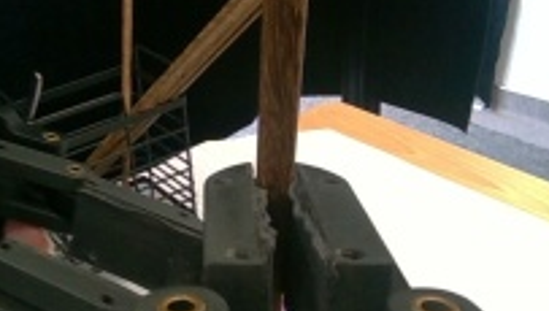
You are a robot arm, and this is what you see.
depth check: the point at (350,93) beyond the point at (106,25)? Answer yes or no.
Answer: Yes.
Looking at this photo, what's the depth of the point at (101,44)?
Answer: About 123.7cm.
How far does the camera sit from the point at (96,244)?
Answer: About 15.4cm.
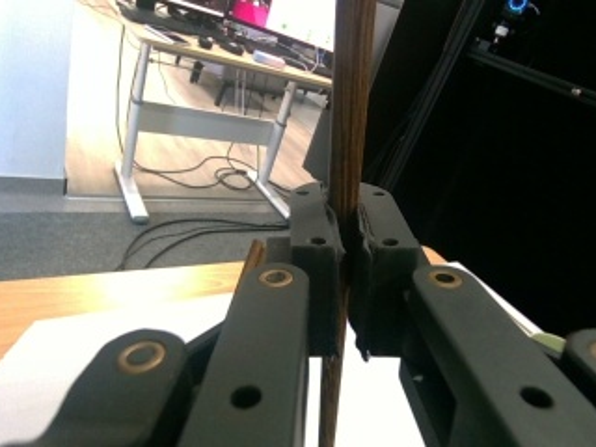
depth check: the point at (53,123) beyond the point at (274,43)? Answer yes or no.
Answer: No.
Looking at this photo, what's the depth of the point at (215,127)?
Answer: About 203.5cm.
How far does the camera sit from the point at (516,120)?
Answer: About 145.1cm.
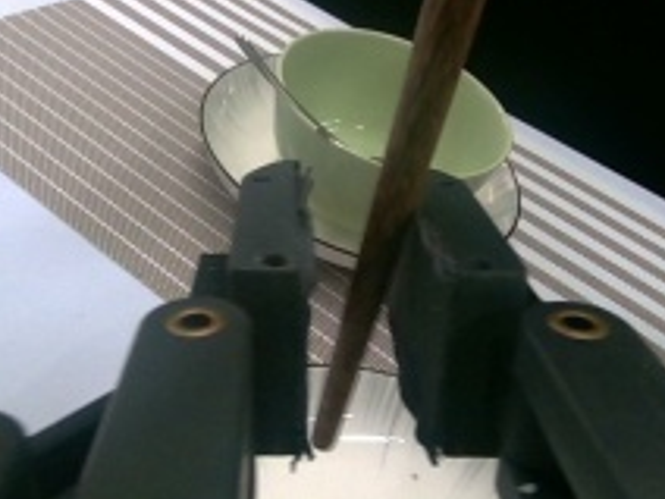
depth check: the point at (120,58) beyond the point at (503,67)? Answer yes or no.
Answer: No.
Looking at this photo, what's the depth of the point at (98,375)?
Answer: About 26.1cm.
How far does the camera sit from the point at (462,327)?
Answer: About 7.9cm.
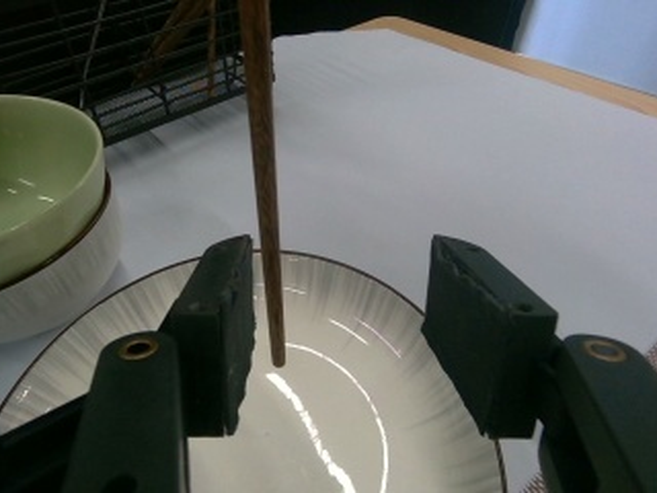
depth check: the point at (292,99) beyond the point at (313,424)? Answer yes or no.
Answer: Yes.
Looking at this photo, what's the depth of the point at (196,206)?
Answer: About 30.5cm.
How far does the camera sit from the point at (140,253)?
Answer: About 27.4cm.
